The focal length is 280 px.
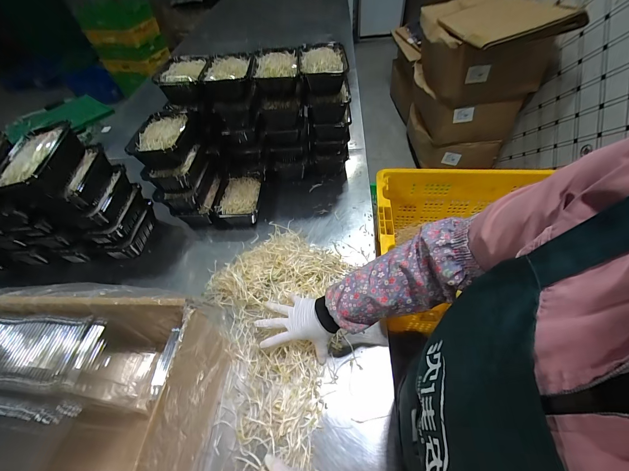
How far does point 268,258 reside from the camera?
68.2 cm

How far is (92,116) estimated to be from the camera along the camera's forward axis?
157.7 centimetres

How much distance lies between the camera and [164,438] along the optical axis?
37.2cm

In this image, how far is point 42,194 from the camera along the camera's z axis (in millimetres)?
552

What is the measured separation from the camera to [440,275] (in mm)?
388

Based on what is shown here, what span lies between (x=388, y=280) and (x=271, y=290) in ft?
0.99

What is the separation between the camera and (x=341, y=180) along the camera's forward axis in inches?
35.59

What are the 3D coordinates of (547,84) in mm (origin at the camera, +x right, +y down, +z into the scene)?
(1199, -780, 1449)

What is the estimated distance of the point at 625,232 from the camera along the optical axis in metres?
0.20

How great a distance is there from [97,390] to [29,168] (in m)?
0.43

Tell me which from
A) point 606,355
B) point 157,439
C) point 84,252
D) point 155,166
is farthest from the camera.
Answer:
point 84,252

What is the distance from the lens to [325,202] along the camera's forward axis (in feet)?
2.75

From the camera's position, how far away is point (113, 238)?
0.69 m

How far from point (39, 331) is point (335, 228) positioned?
2.105 ft

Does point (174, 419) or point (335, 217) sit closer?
point (174, 419)

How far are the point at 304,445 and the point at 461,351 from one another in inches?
13.88

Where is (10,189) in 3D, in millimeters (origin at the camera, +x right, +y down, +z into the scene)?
(-568, -87, 526)

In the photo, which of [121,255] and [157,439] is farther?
[121,255]

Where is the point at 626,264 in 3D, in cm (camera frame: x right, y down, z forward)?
(21.9, 2.1, 19.7)

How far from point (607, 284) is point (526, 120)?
6.296ft

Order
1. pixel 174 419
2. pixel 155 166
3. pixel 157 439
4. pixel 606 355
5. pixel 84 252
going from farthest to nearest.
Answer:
1. pixel 84 252
2. pixel 155 166
3. pixel 174 419
4. pixel 157 439
5. pixel 606 355

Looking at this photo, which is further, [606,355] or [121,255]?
[121,255]

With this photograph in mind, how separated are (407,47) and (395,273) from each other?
2537 mm
